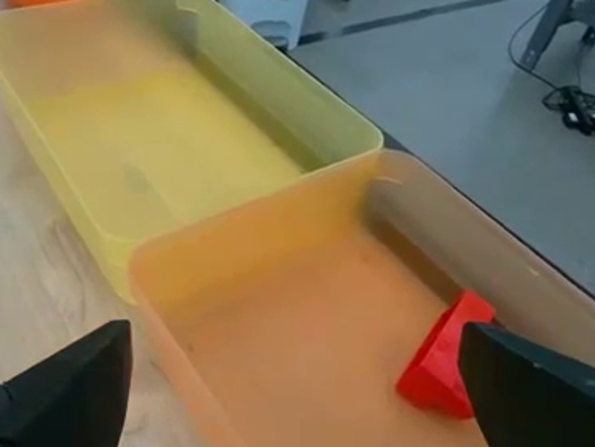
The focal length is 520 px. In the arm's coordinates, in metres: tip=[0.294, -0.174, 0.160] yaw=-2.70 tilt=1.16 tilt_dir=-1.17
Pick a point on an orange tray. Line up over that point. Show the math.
Orange tray: at (265, 348)
Spot straight below the gripper: below the picture
Error right in the picture ≈ 0.010 m
Error up in the picture ≈ 0.107 m
Picture right, in the arm's axes = (cos(yaw), sin(yaw)) = (cos(-2.70), sin(-2.70)) = (-0.904, -0.427)
Picture up, in the arm's axes = (-sin(yaw), cos(yaw)) = (0.427, -0.904)
Move = error right × picture right + error up × picture up = 0.010 × (-0.904, -0.427) + 0.107 × (0.427, -0.904) = (0.037, -0.101) m
Target = tip + move = (0.294, -0.174) + (0.037, -0.101) = (0.331, -0.275) m
Length of the move = √(0.037² + (-0.101)²) = 0.108 m
Already lined up (within 0.02 m)? 0.108 ≥ 0.02, so no
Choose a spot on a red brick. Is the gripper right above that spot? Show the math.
Red brick: at (444, 356)
Spot straight below the gripper: below the picture
Error right in the picture ≈ 0.098 m
Error up in the picture ≈ 0.085 m
Picture right, in the arm's axes = (cos(yaw), sin(yaw)) = (cos(-2.70), sin(-2.70)) = (-0.904, -0.427)
Picture up, in the arm's axes = (-sin(yaw), cos(yaw)) = (0.427, -0.904)
Move = error right × picture right + error up × picture up = 0.098 × (-0.904, -0.427) + 0.085 × (0.427, -0.904) = (-0.052, -0.119) m
Target = tip + move = (0.294, -0.174) + (-0.052, -0.119) = (0.242, -0.293) m
Length of the move = √((-0.052)² + (-0.119)²) = 0.130 m
Lined up (within 0.02 m)? 0.130 ≥ 0.02, so no
